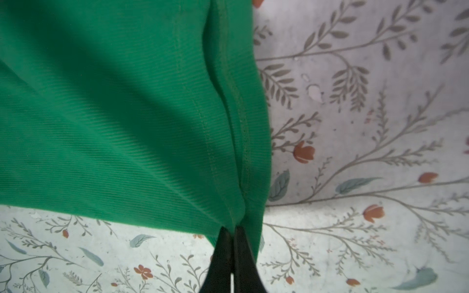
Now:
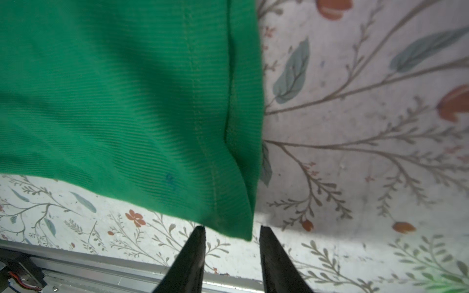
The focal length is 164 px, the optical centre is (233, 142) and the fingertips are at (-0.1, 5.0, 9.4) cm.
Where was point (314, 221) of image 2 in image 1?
[294, 277]
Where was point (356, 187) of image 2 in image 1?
[321, 255]
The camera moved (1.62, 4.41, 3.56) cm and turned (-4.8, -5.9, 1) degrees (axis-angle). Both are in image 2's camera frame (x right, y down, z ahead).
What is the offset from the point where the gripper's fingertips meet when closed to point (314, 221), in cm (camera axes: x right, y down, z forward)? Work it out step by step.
In image 1: (294, 277)
Lens distortion: small, but non-square pixels can throw off triangulation
Estimated depth ≈ 9.3 cm
Right of the camera ≈ 4.6 cm
Down from the camera ≈ 4.2 cm
Offset = (right, down, depth) − fingertips = (4.6, 4.2, 9.3) − (-0.1, 5.0, 9.4) = (4.7, -0.8, -0.1) cm
If I closed now, would that point be between the fingertips? maybe
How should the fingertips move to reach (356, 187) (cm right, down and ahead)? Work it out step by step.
In image 1: (321, 255)
Lens distortion: small, but non-square pixels can throw off triangulation
Estimated depth ≈ 8.0 cm
Right of the camera = (x − centre x) × depth / focal length = (356 − 233) × 8.0 / 164 = 6.0 cm
Down from the camera = (y − centre y) × depth / focal length = (187 − 142) × 8.0 / 164 = 2.2 cm
Offset = (right, down, depth) − fingertips = (6.0, 2.2, 8.0) − (-0.1, 5.0, 9.4) = (6.1, -2.8, -1.4) cm
If I closed now, would that point be between the fingertips? no
